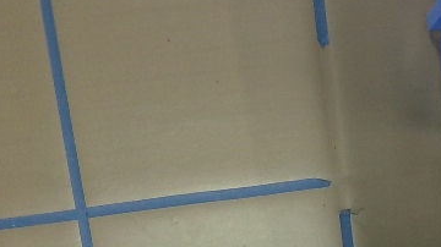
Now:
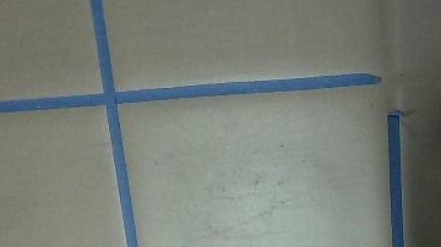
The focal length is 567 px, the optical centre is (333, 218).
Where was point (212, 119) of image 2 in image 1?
[179, 227]
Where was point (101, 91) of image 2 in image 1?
[73, 207]
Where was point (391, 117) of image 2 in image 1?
[343, 216]
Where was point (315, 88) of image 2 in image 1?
[272, 194]
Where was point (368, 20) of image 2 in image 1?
[315, 132]
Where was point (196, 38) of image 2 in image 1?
[161, 155]
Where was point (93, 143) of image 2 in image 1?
out of view
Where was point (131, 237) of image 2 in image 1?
out of view
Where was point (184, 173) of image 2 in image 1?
out of view
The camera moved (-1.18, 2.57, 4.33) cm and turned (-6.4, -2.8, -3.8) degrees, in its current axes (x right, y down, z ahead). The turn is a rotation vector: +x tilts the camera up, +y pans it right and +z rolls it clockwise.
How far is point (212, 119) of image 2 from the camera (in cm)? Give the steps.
Same point in image 1: (179, 227)
Lens distortion: small
Without the rotation = (179, 227) rotated by (6.4, 2.8, 3.8) degrees = (209, 155)
Shift in y = 155 - 119 = 36 px
Pixels from centre = 155 - 218 = -63 px
Depth = (focal length * move down - pixels from centre * move ahead) / shift = (567 * 2.57 - (-63) * 4.33) / 36 = (1457.19 - (-272.79)) / 36 = 1729.98 / 36 = 48.1 cm
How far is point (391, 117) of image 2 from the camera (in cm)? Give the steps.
Same point in image 1: (343, 216)
Lens distortion: small
Without the rotation = (343, 216) rotated by (6.4, 2.8, 3.8) degrees = (373, 154)
Shift in y = 154 - 117 = 37 px
Pixels from centre = 154 - 218 = -64 px
Depth = (focal length * move down - pixels from centre * move ahead) / shift = (567 * 2.57 - (-64) * 4.33) / 37 = (1457.19 - (-277.12)) / 37 = 1734.31 / 37 = 46.9 cm
